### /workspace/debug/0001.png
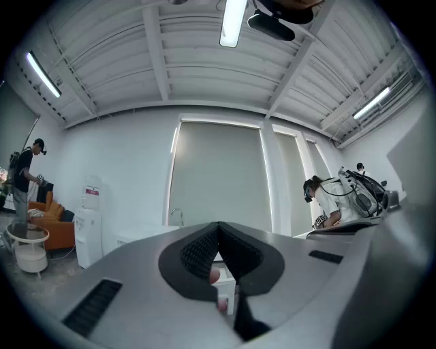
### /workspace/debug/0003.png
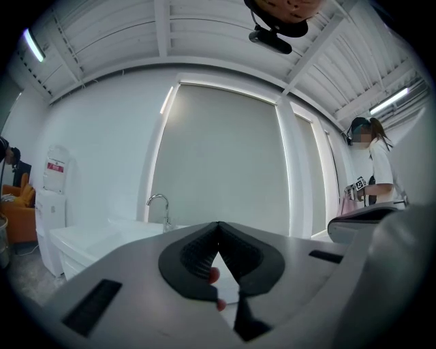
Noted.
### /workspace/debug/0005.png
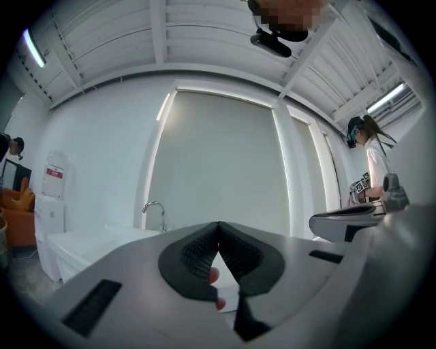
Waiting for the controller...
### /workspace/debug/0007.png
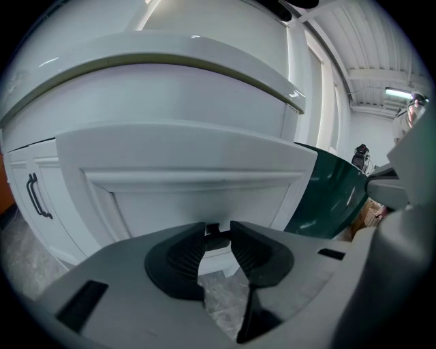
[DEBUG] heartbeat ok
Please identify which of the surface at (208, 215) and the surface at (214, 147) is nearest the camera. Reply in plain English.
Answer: I'd say the surface at (214, 147).
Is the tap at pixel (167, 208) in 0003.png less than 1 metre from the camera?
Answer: yes
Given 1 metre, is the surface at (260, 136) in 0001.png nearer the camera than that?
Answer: no
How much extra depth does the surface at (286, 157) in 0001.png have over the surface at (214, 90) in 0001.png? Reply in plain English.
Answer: That's about 0.31 metres.
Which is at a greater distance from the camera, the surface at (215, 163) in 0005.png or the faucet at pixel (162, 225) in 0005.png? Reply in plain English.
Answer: The surface at (215, 163) in 0005.png.
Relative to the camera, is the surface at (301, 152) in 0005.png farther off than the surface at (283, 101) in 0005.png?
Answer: no
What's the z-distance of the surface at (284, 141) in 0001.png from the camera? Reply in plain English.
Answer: 1.80 metres.
